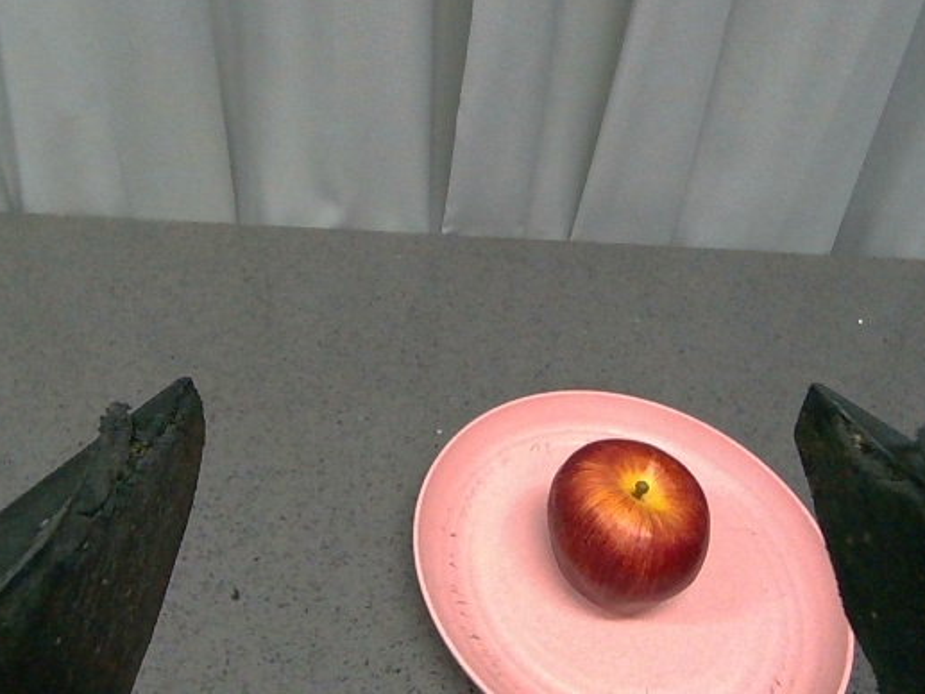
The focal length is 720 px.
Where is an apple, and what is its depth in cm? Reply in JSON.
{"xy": [627, 521], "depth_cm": 33.6}
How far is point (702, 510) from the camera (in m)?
0.347
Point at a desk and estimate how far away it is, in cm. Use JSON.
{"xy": [285, 356], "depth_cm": 53.0}
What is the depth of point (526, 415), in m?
0.464
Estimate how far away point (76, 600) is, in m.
0.070
